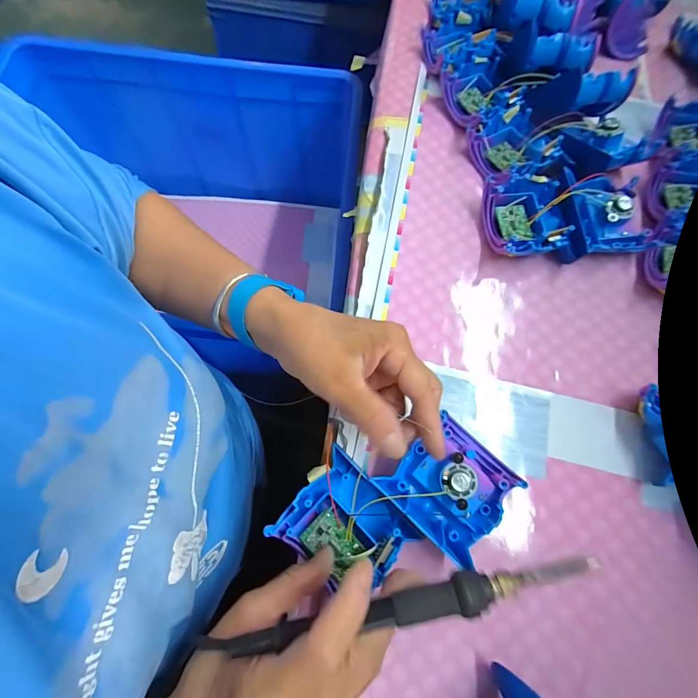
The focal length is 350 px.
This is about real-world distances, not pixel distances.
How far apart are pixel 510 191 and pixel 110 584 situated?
1.436ft

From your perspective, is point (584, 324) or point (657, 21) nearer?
point (584, 324)

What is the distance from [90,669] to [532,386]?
357 millimetres

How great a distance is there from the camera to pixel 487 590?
0.188m

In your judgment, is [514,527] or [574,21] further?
[574,21]

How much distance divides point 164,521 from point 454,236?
35.2 cm

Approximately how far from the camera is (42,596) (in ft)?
0.527

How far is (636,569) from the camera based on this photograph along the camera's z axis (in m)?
0.275

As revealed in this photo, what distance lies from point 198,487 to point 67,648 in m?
0.093

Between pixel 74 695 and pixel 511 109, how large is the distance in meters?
0.569

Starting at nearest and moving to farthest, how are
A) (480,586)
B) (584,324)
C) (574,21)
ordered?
(480,586) < (584,324) < (574,21)

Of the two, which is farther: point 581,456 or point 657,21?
point 657,21

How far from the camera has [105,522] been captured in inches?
7.29

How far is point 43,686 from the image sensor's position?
15.4cm

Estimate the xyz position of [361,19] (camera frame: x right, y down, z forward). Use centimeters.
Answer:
(3.8, -102.0, 107.1)

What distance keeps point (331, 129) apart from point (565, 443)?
2.166 feet

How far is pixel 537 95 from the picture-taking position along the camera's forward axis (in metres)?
0.369

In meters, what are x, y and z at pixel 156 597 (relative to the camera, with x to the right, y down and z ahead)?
(-0.122, 0.157, 0.219)

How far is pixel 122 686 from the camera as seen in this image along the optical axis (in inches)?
7.81

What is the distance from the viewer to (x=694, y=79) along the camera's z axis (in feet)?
1.428

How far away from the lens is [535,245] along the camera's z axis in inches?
12.78

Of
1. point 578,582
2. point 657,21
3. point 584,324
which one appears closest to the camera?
point 578,582

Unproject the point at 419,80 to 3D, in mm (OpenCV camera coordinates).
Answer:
(87, -333, 430)
